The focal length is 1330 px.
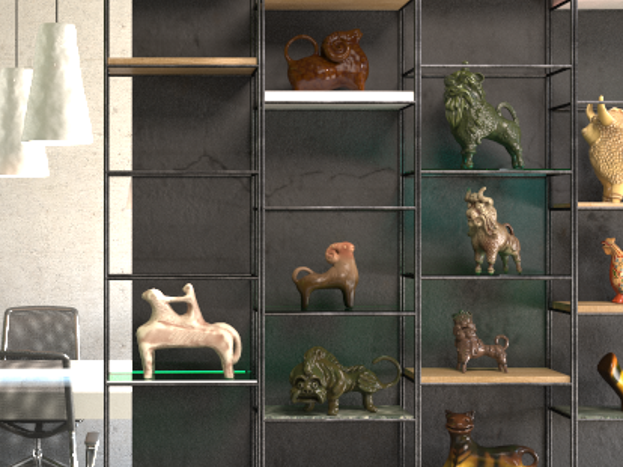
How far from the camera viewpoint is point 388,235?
179 inches

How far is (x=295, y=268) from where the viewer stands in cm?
451

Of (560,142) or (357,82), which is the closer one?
(357,82)

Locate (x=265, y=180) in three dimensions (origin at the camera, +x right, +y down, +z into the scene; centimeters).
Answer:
(-16, -18, 450)

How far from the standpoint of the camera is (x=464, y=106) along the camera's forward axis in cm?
436

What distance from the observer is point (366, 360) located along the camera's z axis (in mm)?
4546

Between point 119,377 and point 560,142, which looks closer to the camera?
point 119,377

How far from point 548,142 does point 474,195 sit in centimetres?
42

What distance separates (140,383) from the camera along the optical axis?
4.18 meters

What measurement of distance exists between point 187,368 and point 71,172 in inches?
30.4

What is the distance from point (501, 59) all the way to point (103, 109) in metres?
1.36

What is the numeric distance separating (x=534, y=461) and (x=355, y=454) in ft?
1.91

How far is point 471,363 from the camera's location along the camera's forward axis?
4589mm

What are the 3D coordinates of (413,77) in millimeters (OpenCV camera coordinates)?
(339, -526, 4559)

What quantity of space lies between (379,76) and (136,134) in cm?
85

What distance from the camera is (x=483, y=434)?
15.1 feet

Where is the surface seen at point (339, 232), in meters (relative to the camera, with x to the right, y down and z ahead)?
(0.09, 0.00, 4.53)

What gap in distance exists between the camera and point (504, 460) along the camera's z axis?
4.40 metres

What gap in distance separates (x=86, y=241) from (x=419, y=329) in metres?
1.15

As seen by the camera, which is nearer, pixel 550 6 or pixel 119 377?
pixel 119 377

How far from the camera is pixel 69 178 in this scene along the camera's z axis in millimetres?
4483
